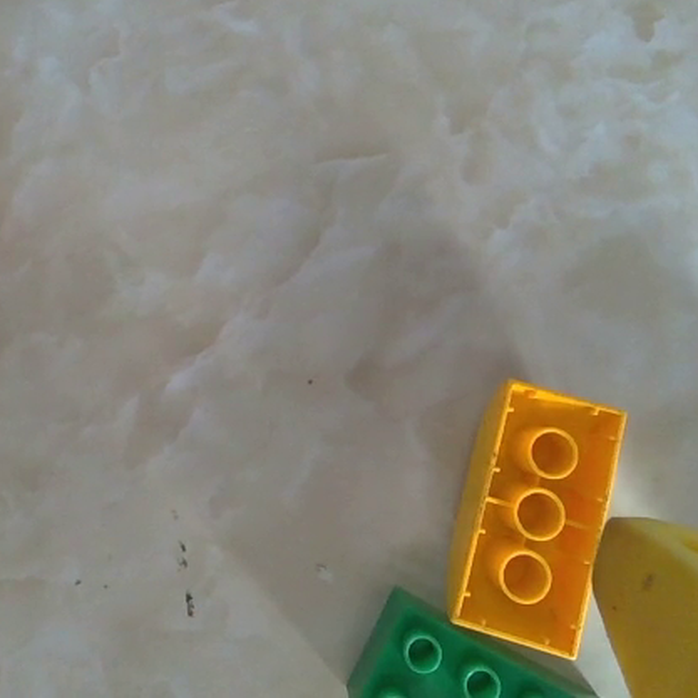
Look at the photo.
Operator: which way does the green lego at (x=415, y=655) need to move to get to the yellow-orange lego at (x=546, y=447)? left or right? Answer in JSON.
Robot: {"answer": "right"}
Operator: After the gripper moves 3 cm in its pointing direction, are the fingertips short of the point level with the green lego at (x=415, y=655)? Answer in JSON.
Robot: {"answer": true}
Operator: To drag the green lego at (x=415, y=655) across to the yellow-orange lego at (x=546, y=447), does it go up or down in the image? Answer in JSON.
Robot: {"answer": "up"}
